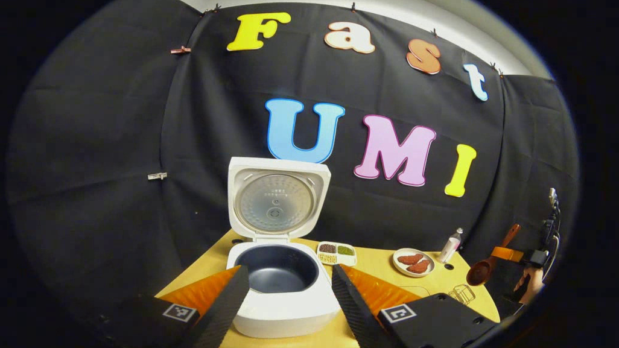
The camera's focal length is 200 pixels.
What's the 3D distance the surface at (135, 107) to the surface at (251, 166)? Tell me briefly.
=> 66.0 cm
What's the range from the camera to the surface at (380, 137)? Tell me briefly.
=> Close to 76.2 cm.
Does the surface at (254, 65) or the surface at (251, 166) sit farther from the camera? Tell me briefly.
=> The surface at (254, 65) is further.
which one closer to camera, the surface at (269, 186) or the surface at (135, 107)? Tell me briefly.
=> The surface at (269, 186) is closest.
Checking: how far is the surface at (295, 167) from my camera right now? Tell me briefly.
=> Close to 42.7 cm.
Guess how far the surface at (265, 215) is from the lens. Tell me briefly.
=> 47.1 cm.
